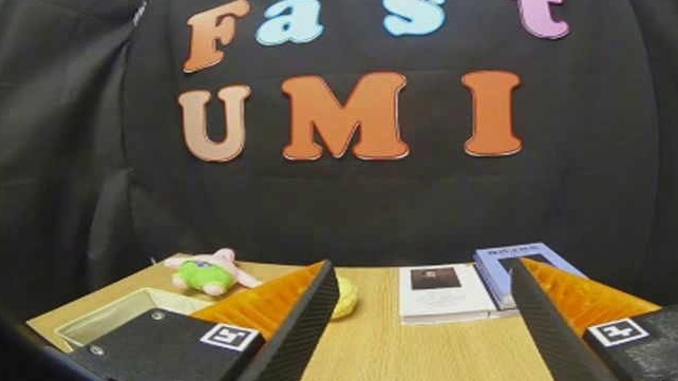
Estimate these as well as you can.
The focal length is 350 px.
how far past point x=504, y=111 is point x=150, y=199, depth-wise 27.7 cm.
From where the camera sits, does point x=153, y=196 lie nearer than the white booklet near x=441, y=293? Write 1 for yes and 0 for no. 0
In this photo, does point x=653, y=357 lie less than 3 cm from the point the shot was taken from? Write 1 for yes and 0 for no. 0
